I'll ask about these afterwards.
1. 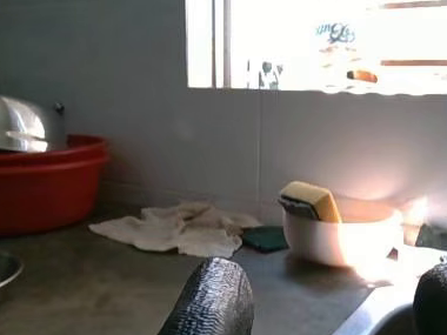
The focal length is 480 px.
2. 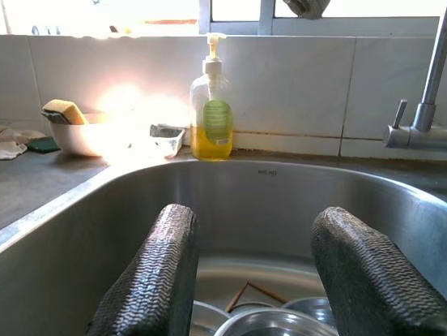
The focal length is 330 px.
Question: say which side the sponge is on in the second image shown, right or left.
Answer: left

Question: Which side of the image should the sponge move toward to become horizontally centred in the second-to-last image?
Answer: left

